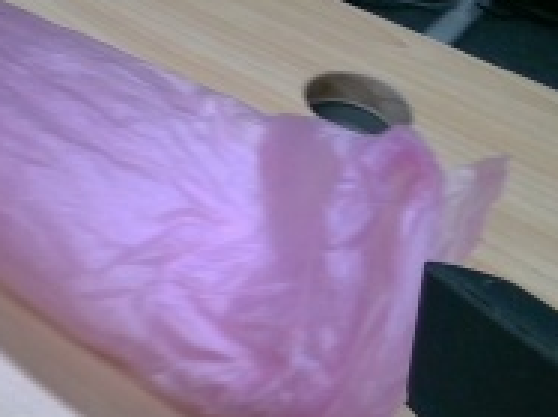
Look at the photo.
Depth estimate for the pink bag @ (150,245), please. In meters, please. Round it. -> 0.19 m.
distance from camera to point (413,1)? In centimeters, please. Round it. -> 190 cm.
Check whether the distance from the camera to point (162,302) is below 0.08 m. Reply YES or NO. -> NO.
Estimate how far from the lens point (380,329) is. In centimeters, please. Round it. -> 18 cm.
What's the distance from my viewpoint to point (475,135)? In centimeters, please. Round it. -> 32 cm.
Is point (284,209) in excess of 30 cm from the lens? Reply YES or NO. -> NO.
